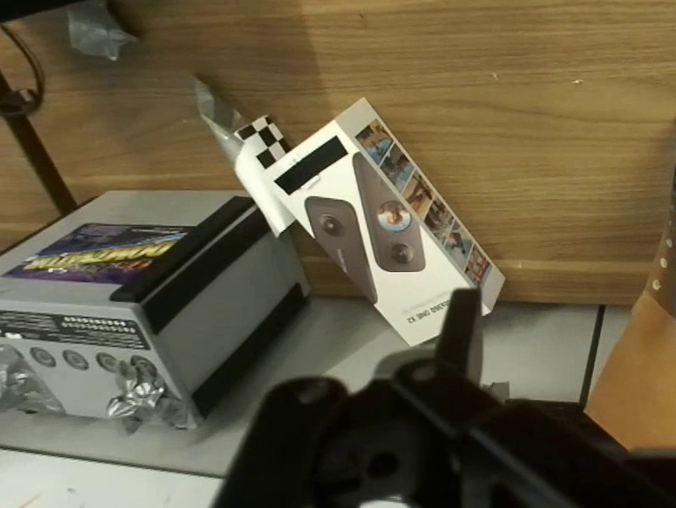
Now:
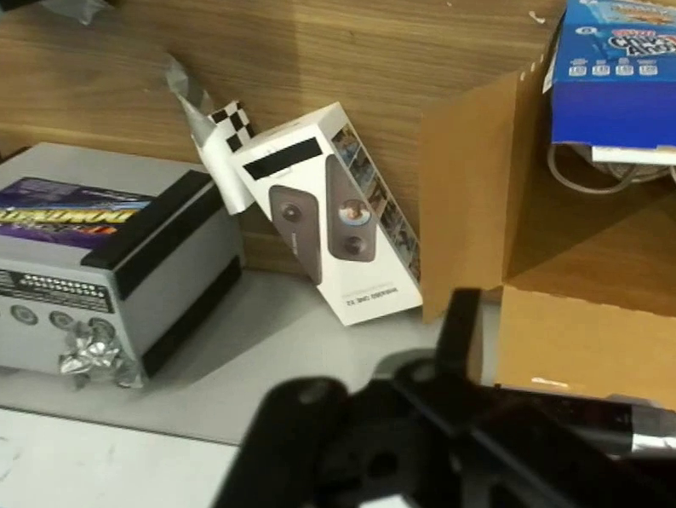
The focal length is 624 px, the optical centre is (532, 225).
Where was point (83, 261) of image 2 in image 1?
[112, 296]
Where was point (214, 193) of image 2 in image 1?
[257, 216]
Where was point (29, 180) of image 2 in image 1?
[88, 226]
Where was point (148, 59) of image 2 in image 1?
[179, 87]
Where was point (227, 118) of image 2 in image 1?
[256, 133]
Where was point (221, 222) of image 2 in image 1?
[272, 248]
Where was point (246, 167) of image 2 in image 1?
[277, 182]
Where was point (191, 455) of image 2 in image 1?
hidden
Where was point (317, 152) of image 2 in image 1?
[342, 152]
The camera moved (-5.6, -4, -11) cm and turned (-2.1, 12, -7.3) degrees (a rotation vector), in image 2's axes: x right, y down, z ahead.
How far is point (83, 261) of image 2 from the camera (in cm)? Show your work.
In image 1: (112, 296)
Lens distortion: small
Corrected for the turn = (112, 296) rotated by (2.1, -12, 7.3) degrees = (-117, 211)
Shift in x = -117 - 83 = -200 px
Pixels from centre = -117 - 532 = -649 px
Depth = (focal length · move right - pixels from centre · move ahead) / shift = (624 · (-5.6) - (-649) · (-11)) / (-200) = (-3494.4 - 7139) / (-200) = -10633.4 / (-200) = 53.2 cm
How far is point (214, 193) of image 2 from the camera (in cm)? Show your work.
In image 1: (257, 216)
Lens distortion: small
Corrected for the turn = (257, 216) rotated by (2.1, -12, 7.3) degrees = (87, 142)
Shift in x = 87 - 214 = -127 px
Pixels from centre = 87 - 532 = -445 px
Depth = (focal length · move right - pixels from centre · move ahead) / shift = (624 · (-5.6) - (-445) · (-11)) / (-127) = (-3494.4 - 4895) / (-127) = -8389.4 / (-127) = 66.1 cm
